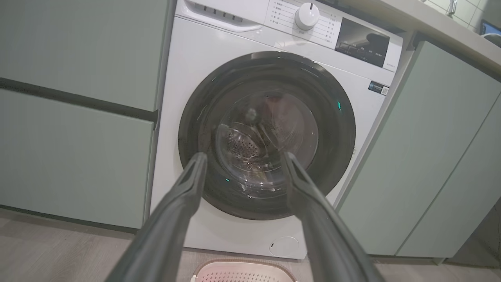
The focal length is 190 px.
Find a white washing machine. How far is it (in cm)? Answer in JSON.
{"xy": [282, 65], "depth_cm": 46.8}
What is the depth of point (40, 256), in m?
0.553
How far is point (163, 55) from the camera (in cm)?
45.4
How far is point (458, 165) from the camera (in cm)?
69.5
